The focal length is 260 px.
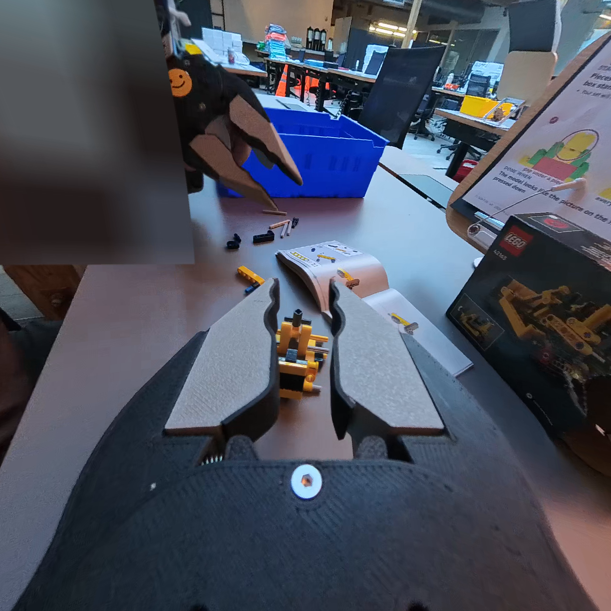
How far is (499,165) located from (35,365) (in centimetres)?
58.8

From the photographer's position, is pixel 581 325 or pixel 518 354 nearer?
pixel 581 325

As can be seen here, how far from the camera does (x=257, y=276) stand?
29.5cm

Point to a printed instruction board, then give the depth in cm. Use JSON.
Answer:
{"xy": [562, 158], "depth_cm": 26.4}

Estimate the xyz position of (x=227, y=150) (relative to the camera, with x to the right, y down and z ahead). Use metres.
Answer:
(-0.077, -0.153, 0.253)

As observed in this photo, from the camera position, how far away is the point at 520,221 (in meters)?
0.207

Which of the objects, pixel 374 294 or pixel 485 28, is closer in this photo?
pixel 374 294

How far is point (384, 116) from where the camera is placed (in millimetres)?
1441

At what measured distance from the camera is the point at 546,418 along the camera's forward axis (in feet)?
0.684

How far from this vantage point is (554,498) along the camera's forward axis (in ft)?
0.578

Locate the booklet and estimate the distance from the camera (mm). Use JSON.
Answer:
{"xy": [330, 264], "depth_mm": 299}

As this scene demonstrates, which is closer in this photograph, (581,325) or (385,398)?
(385,398)

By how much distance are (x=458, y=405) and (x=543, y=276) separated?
198 millimetres

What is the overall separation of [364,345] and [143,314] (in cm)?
23.5

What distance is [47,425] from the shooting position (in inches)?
6.70

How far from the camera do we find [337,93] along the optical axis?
13.760 ft

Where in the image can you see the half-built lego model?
(299, 355)

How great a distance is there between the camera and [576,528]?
0.165m

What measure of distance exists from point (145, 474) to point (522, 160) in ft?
1.366

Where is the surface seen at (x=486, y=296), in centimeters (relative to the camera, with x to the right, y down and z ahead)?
(17.3, -0.9, 24.6)
